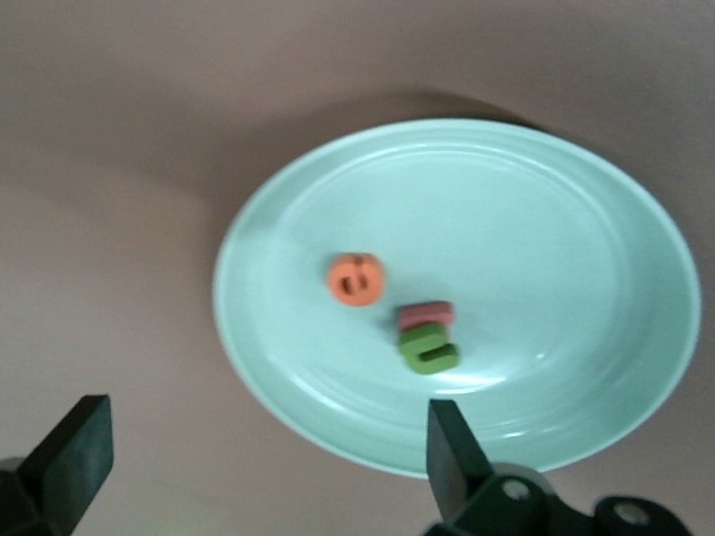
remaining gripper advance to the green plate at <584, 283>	2.5 in
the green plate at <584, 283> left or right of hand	Right
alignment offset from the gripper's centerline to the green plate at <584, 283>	Right: 5.0 in / up: 0.9 in
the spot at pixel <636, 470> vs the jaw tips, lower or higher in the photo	Lower
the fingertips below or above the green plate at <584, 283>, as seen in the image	Below
